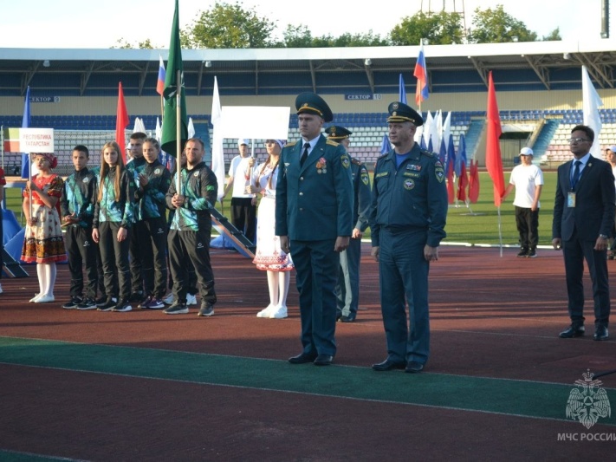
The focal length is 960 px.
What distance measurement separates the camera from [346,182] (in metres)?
7.43

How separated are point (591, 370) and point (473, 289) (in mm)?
5207

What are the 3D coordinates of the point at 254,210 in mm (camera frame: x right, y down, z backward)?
(-949, -367, -17035)

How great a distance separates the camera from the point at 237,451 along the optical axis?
508 cm

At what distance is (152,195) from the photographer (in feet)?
35.2

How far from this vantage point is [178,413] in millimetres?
5913

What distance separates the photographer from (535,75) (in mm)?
57289

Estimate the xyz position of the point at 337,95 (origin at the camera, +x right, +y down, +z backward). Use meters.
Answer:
(1.78, -8.14, -58.06)

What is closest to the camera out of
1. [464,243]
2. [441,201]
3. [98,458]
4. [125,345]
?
[98,458]

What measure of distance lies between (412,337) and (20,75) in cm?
5212

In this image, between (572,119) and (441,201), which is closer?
(441,201)

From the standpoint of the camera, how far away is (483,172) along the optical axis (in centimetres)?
5455

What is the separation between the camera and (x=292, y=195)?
24.8 ft

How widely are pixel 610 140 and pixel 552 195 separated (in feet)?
77.7

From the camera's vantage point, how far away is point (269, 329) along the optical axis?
9.17 m

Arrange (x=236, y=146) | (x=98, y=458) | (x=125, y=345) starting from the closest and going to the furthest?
1. (x=98, y=458)
2. (x=125, y=345)
3. (x=236, y=146)

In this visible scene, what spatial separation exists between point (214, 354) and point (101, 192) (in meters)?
3.35

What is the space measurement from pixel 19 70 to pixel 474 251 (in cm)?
4250

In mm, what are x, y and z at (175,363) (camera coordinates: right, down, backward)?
(-1031, 1031, -7500)

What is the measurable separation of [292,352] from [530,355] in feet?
6.34

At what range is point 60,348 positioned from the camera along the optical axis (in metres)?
8.24

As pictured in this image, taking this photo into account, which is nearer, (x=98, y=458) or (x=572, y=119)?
(x=98, y=458)

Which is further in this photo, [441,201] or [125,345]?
[125,345]
